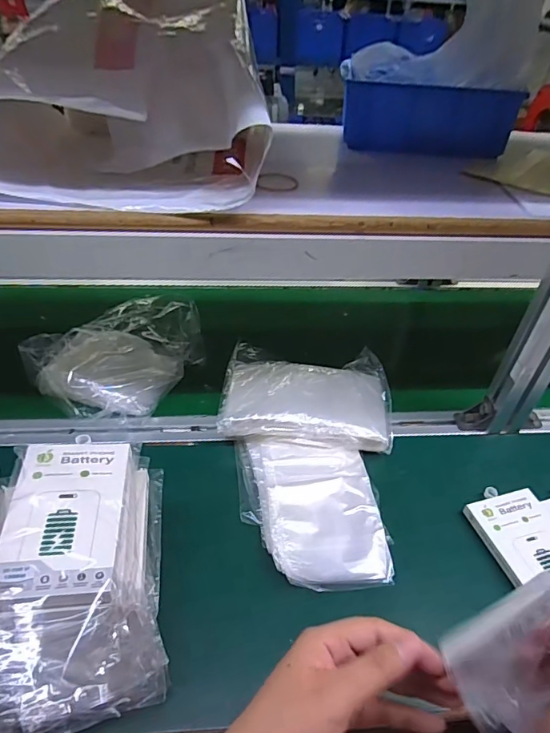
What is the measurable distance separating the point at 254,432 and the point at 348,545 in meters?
0.16

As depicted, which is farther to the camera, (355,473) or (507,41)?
(507,41)

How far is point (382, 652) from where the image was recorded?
0.743 ft

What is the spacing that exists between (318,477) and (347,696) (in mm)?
273

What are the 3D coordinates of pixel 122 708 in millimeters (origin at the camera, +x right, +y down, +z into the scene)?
(-110, 247, 298)

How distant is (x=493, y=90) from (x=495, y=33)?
0.154ft

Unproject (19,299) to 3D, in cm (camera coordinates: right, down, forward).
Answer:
(-38.5, -8.8, 76.1)

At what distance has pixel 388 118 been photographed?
0.57 meters

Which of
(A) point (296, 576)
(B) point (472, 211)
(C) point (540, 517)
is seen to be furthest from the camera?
(B) point (472, 211)

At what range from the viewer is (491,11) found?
1.737ft

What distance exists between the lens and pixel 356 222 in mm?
442

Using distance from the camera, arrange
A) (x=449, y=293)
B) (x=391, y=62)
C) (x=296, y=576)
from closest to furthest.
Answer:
(x=296, y=576) < (x=391, y=62) < (x=449, y=293)

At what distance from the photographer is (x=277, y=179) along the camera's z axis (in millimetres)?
494

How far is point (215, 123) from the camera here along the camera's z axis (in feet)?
1.45

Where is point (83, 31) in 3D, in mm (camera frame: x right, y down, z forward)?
(-153, -259, 451)

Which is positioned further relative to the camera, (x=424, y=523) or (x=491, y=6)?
(x=491, y=6)

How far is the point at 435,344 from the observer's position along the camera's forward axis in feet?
2.66

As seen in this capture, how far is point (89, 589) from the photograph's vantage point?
280 millimetres

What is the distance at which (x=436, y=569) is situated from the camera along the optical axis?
43.2 cm

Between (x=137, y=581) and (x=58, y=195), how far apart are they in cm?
32.6

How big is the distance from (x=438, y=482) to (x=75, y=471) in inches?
14.15

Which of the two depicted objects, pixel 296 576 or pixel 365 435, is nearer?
pixel 296 576

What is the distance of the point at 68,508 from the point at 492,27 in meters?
0.60
